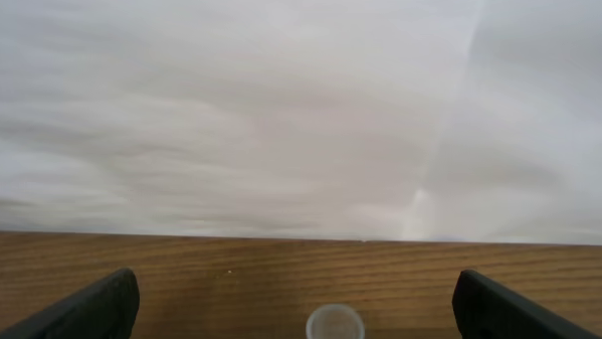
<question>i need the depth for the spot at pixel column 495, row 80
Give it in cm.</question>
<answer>The depth is 20.7 cm.</answer>
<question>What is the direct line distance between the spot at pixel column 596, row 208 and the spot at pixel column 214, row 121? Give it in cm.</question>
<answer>I'd say 32.0 cm.</answer>
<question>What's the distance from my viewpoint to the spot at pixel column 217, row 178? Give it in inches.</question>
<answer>It's 10.1 in away.</answer>
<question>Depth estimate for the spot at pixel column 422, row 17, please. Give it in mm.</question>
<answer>About 185 mm from the camera.</answer>
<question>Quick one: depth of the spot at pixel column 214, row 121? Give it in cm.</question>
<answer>Approximately 22.2 cm.</answer>
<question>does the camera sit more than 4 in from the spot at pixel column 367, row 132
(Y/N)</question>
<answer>Y</answer>
